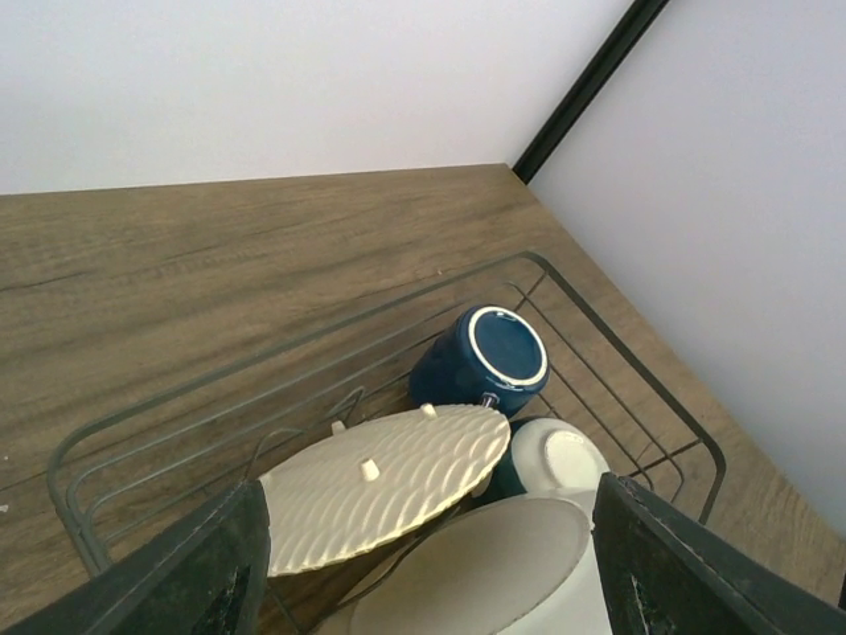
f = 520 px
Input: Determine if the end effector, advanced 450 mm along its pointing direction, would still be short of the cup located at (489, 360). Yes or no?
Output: No.
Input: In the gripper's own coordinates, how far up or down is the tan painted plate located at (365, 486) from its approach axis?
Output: Down by 98 mm.
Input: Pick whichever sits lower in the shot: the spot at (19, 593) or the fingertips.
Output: The spot at (19, 593).
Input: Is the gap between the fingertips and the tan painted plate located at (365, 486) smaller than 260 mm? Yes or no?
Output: Yes.
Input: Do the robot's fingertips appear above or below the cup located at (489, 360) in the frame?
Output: Below.
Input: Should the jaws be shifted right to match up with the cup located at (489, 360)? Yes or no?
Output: Yes.
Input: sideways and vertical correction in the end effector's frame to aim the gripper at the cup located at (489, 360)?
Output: Right by 44 mm, then down by 113 mm.
